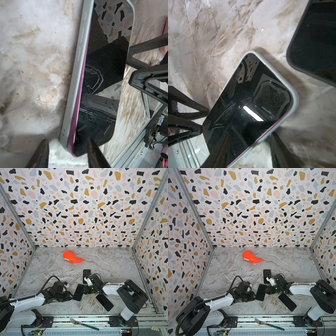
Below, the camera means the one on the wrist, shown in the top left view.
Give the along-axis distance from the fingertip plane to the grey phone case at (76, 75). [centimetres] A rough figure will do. about 3 cm
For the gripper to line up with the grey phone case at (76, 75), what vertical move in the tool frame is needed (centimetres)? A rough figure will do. up by 5 cm
